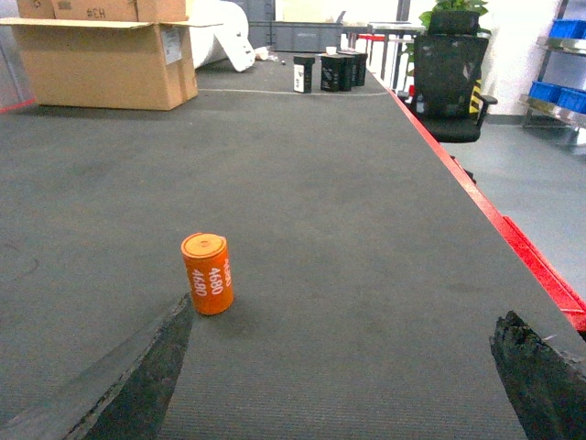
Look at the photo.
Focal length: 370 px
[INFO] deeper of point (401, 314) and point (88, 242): Point (88, 242).
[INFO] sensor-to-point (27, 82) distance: 127.3 centimeters.
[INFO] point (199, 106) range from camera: 123.2 centimeters.
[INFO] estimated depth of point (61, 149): 85.1 centimeters.
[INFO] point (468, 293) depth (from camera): 44.4 centimeters.
